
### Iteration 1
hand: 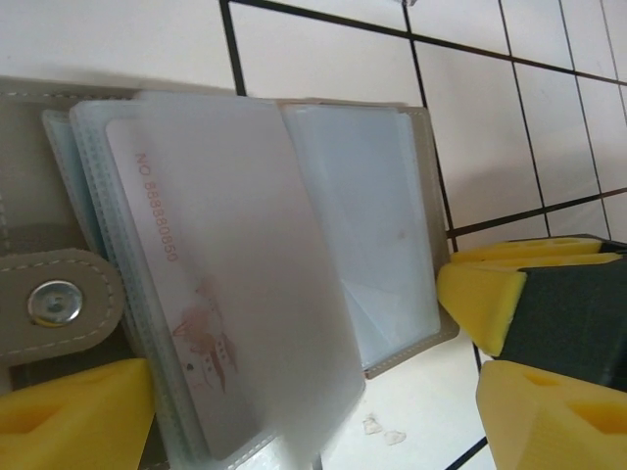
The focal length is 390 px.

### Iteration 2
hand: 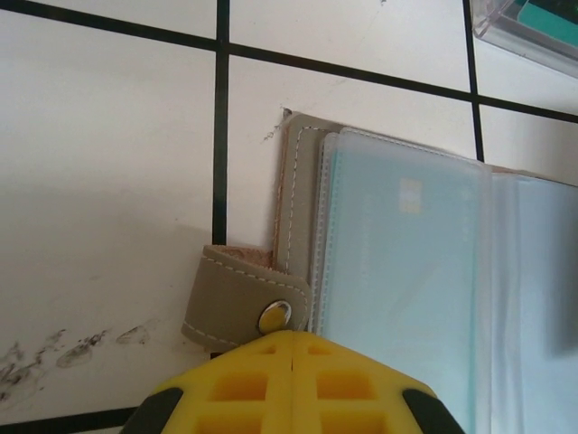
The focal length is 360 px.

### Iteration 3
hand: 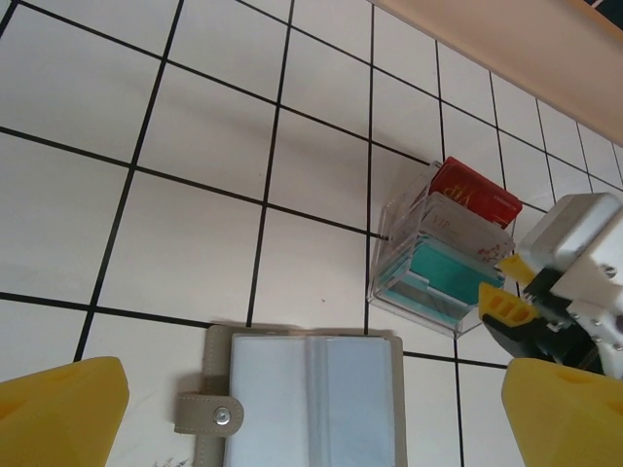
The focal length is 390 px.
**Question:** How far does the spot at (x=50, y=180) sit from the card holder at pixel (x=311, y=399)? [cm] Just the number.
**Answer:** 22.5

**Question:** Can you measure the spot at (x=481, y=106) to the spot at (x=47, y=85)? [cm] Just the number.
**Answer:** 47.3

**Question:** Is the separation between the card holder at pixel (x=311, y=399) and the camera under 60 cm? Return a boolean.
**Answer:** True

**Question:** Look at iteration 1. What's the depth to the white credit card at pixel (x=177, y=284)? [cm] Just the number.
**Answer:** 9.2

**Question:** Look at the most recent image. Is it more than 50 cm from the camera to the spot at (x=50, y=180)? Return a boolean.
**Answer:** False

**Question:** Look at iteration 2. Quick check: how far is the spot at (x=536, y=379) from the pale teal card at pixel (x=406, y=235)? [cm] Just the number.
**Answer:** 6.8

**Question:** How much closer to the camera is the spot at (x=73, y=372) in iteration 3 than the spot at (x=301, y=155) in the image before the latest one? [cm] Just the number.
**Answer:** 2.6

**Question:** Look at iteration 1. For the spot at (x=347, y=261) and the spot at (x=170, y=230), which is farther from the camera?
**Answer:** spot at (x=347, y=261)

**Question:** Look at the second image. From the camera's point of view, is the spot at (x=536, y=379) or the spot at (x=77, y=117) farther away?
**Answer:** spot at (x=536, y=379)

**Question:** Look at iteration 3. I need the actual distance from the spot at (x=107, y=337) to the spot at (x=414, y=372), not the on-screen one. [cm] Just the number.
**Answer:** 23.6

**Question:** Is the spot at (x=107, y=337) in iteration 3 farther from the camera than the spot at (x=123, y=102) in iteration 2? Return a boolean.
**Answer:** True

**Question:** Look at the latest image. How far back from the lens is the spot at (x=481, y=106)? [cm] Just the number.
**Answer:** 49.9

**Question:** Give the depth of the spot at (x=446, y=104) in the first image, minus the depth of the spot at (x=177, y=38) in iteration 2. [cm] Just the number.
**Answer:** 9.9

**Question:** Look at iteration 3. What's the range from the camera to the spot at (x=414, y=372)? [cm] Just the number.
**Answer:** 32.4

